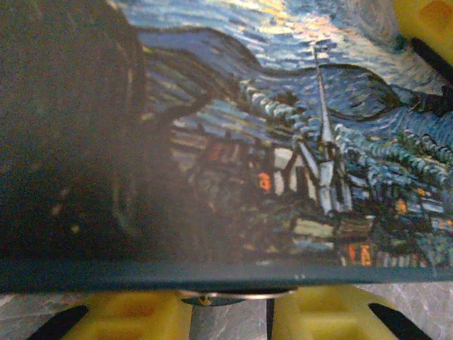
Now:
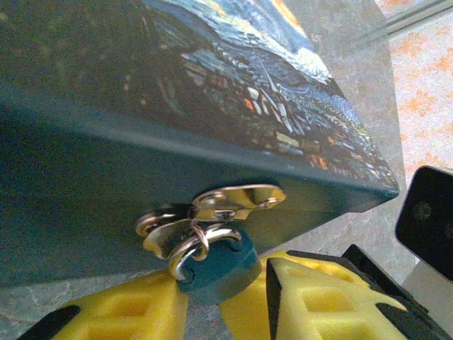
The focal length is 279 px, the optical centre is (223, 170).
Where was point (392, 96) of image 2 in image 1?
out of view
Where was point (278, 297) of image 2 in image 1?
on the gripper
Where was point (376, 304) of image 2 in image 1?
on the gripper
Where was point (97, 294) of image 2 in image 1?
on the gripper
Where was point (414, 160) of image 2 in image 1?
out of view
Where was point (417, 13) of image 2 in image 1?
out of view
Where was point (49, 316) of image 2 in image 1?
on the gripper
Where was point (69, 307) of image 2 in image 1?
on the gripper
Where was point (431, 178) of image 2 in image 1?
out of view
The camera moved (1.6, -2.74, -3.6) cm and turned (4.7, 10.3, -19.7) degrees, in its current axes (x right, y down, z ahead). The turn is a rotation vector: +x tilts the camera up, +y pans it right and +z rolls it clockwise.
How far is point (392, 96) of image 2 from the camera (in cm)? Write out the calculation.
Same point in image 1: out of view, so can't triangulate
Estimated depth: about 56.6 cm
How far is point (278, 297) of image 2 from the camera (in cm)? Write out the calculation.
Same point in image 1: it moves with the camera, so can't triangulate
Estimated depth: about 7.7 cm
